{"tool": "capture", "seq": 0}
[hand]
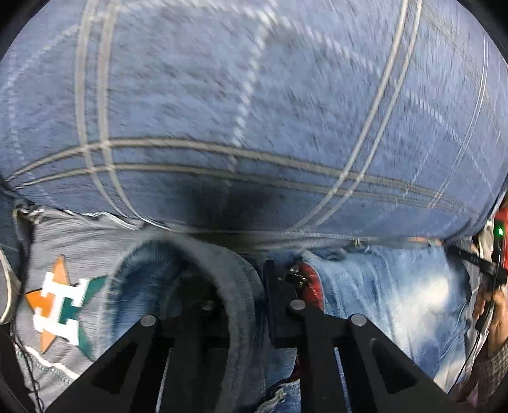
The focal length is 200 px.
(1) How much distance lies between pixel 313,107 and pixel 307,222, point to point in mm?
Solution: 83
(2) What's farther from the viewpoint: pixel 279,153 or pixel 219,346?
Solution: pixel 279,153
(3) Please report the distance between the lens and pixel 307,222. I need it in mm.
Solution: 137
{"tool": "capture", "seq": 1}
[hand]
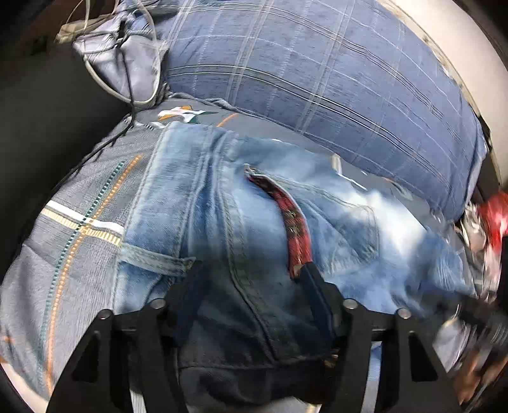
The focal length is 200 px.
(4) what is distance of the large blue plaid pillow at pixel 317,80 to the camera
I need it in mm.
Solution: 292
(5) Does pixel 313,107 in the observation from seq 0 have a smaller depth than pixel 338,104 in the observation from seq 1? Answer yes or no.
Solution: yes
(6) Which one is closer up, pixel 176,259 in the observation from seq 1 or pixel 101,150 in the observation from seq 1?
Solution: pixel 176,259 in the observation from seq 1
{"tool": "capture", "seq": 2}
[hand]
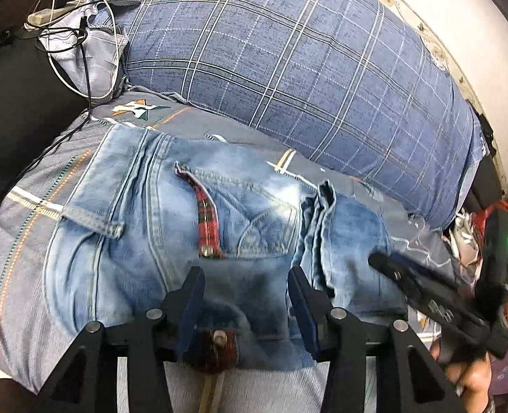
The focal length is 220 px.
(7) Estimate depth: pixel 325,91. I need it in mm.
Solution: 351
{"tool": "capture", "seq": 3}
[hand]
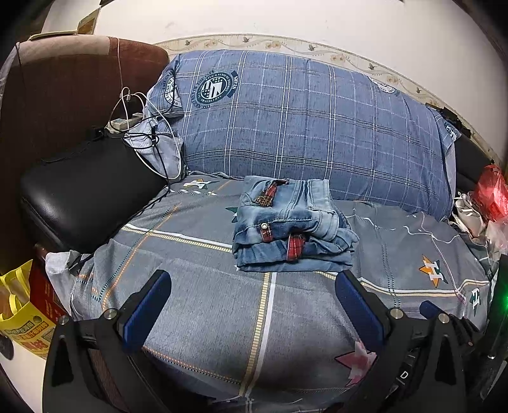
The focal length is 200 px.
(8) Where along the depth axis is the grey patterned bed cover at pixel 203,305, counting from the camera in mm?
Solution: 225
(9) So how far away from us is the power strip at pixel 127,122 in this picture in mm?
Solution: 442
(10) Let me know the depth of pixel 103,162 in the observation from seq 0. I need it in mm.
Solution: 78
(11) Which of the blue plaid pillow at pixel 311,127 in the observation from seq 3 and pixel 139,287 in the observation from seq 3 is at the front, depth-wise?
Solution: pixel 139,287 in the observation from seq 3
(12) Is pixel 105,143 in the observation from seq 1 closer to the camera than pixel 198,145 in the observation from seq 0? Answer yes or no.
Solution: no
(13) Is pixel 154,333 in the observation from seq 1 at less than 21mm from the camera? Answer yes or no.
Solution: no
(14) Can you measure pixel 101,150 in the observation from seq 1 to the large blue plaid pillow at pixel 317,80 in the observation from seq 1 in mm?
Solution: 375
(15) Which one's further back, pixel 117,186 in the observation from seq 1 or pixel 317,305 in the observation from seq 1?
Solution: pixel 117,186 in the observation from seq 1
